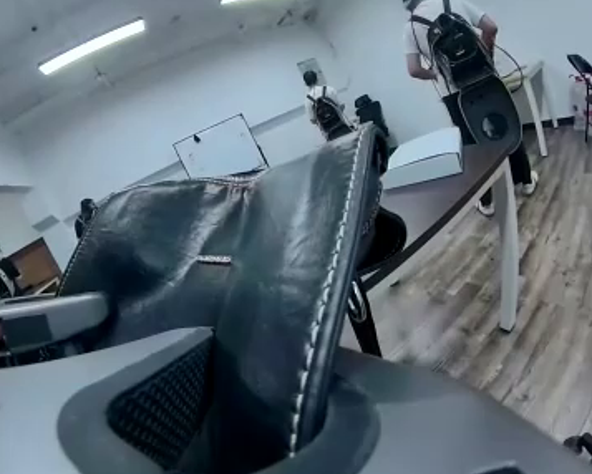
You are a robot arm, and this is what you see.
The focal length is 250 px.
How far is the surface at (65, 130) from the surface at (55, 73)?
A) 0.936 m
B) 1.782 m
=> A) 0.936 m
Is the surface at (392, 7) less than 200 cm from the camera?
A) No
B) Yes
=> A) No
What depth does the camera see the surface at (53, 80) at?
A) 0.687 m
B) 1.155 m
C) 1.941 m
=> C) 1.941 m
